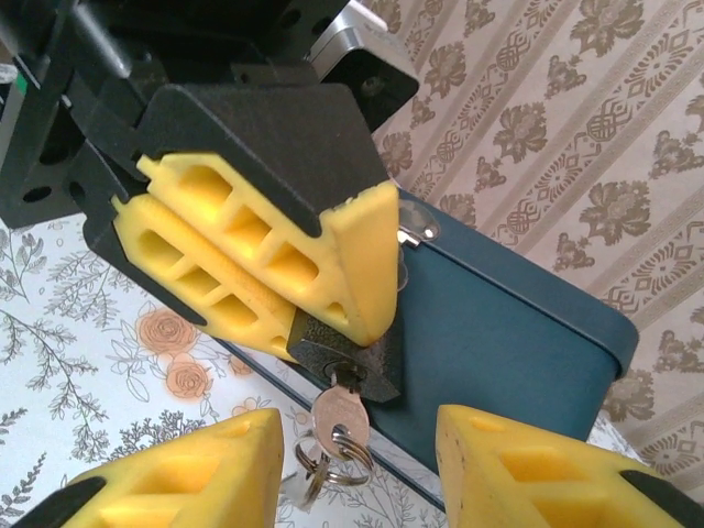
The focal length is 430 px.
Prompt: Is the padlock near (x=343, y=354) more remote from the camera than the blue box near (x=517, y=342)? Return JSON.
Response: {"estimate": false}

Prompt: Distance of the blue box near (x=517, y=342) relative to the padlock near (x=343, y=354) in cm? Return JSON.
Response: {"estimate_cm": 6.3}

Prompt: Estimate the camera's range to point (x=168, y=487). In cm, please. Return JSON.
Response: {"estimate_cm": 7.0}

